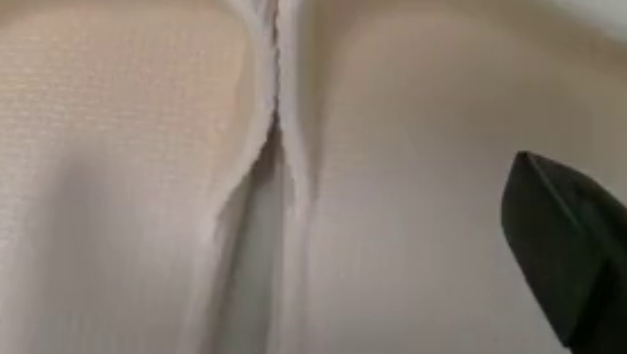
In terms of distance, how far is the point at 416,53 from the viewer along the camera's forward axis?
8.28 inches

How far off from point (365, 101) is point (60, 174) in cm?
8.1

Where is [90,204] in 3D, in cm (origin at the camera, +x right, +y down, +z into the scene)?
(-5.4, 0.6, 17.5)

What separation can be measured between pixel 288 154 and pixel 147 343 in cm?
5.8

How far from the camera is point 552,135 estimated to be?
0.202 metres

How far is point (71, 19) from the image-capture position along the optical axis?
8.10 inches

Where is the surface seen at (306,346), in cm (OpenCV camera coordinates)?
(-0.2, 3.7, 16.3)

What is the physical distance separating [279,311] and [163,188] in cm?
4.2

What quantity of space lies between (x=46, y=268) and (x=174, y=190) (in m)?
0.036

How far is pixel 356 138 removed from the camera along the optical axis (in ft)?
0.641

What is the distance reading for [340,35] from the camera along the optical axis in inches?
8.15

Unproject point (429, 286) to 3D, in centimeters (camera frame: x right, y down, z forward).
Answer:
(2.6, 2.5, 17.5)

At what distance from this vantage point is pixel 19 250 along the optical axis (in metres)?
0.166

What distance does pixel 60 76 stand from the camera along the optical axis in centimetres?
19.5

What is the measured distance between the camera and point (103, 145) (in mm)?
185

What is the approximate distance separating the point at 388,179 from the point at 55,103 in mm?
88

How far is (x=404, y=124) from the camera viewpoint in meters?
0.199
